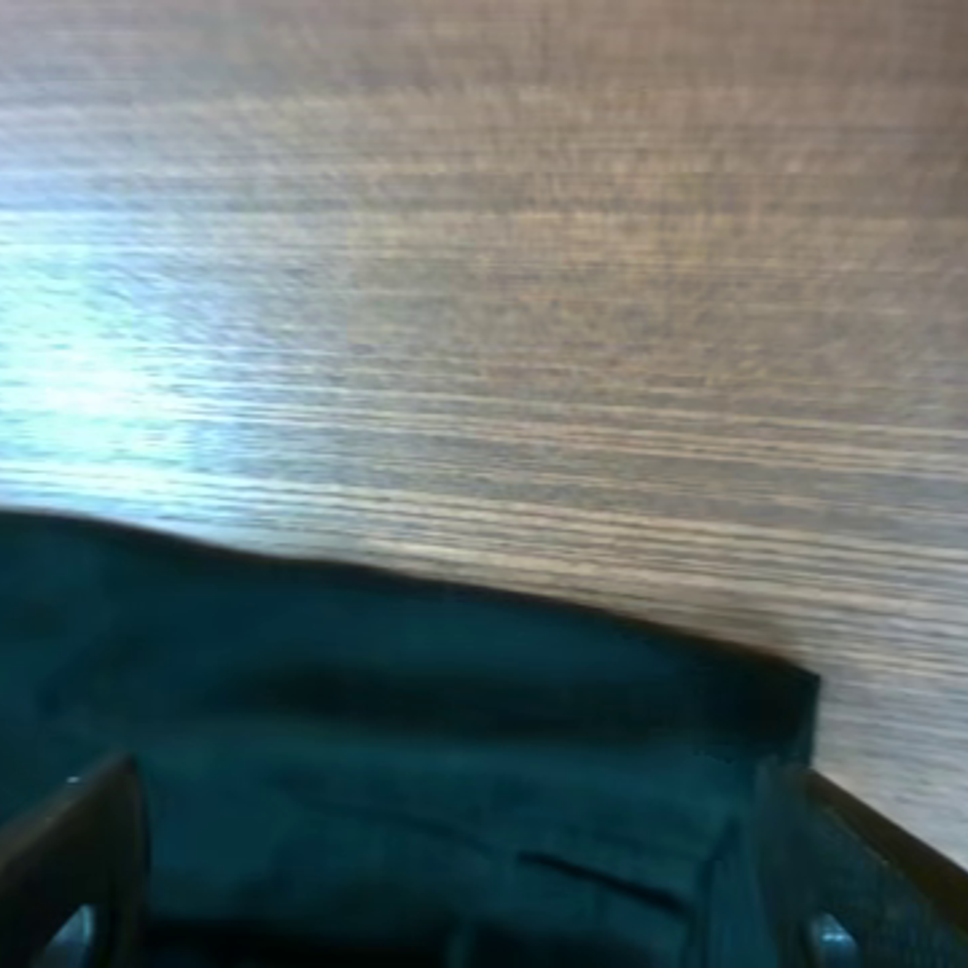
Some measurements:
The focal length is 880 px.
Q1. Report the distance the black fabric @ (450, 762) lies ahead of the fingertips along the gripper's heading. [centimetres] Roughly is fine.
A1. approx. 9 centimetres

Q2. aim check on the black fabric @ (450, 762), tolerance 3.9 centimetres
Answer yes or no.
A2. no

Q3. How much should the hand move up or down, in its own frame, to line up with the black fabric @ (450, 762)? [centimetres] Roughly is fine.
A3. down 8 centimetres

